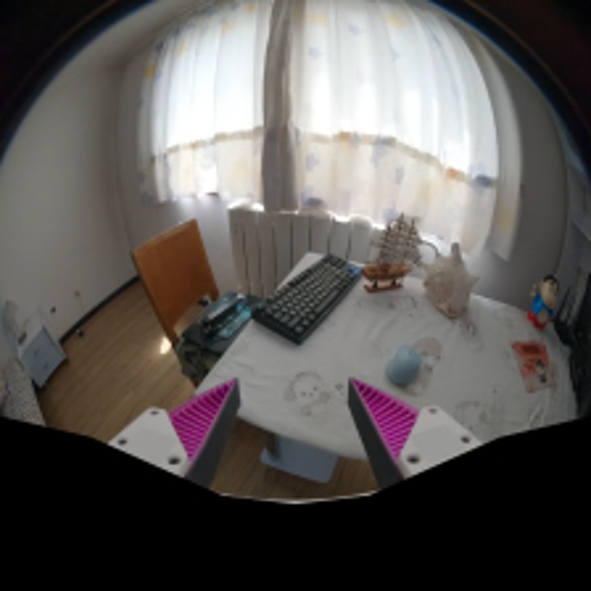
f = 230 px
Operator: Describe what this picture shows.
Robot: A gripper with pink ridged fingers faces a white-covered table holding a keyboard, a model ship, a large shell and a few small items, with a chair beside it and a curtained window behind.
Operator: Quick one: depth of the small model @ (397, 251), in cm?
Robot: approximately 57 cm
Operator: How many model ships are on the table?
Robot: There is one model ship on the table.
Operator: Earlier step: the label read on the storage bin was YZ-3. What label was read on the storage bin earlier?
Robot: YZ-3
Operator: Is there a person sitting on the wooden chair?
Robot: No, nobody is sitting on the chair.
